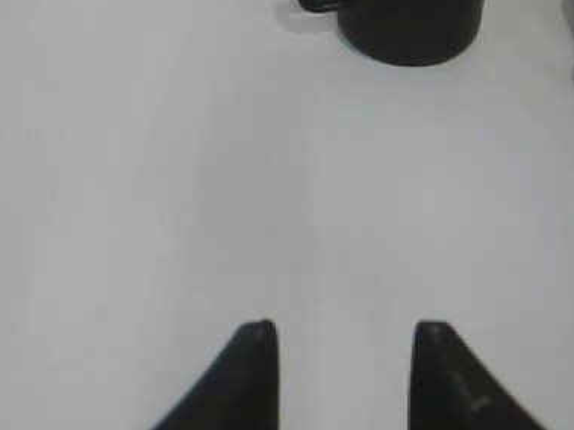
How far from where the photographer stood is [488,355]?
12.57 inches

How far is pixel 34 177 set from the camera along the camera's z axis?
39.1cm

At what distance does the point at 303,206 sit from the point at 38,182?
0.447 feet

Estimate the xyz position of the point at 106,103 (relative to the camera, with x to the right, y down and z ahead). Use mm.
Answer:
(-102, -63, 426)

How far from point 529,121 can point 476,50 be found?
67mm

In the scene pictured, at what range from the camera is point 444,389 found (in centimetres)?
9.4

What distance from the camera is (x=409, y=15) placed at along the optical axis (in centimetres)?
41.0

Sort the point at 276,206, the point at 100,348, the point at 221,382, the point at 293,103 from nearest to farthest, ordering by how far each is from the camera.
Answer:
the point at 221,382
the point at 100,348
the point at 276,206
the point at 293,103

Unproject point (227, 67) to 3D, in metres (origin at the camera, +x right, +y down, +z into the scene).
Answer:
(-0.035, -0.088, 0.444)

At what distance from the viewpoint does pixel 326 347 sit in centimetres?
32.4

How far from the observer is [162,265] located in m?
0.354

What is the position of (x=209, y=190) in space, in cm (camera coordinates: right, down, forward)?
(-3.9, -1.3, 38.2)

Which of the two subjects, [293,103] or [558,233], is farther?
[293,103]

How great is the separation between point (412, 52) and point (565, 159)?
4.24 inches

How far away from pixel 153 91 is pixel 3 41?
10.7 centimetres

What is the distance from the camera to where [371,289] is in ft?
1.121

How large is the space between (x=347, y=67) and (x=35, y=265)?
0.682 feet

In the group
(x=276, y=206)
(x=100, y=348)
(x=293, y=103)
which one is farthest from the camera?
(x=293, y=103)

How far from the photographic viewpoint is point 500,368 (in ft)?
1.034

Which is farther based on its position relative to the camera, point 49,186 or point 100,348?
point 49,186

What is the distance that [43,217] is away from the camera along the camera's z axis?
37.5 cm

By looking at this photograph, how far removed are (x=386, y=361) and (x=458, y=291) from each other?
4.9cm
